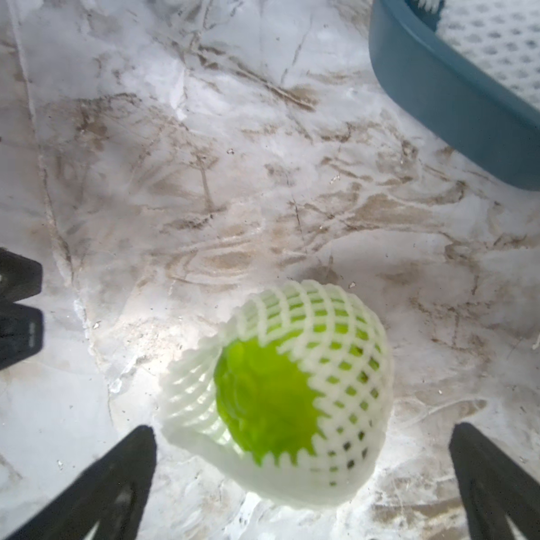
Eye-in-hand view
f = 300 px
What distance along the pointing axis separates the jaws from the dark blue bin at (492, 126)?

roughly 3.1 inches

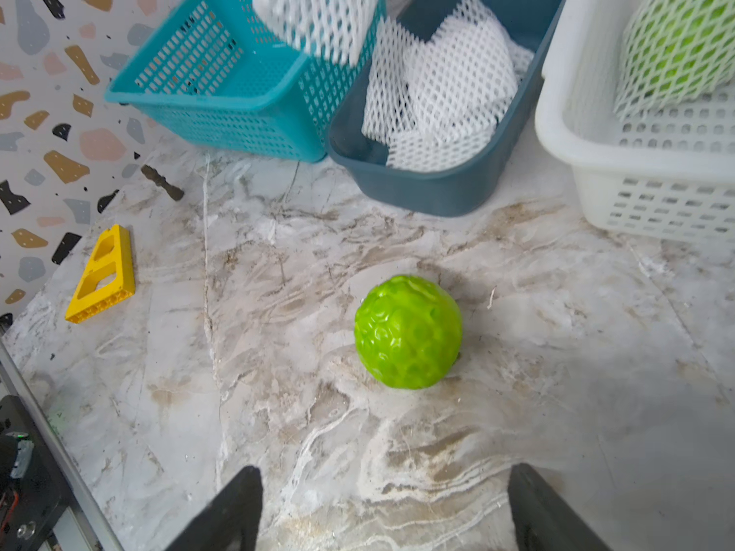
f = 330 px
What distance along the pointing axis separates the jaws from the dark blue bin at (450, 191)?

roughly 8.0 inches

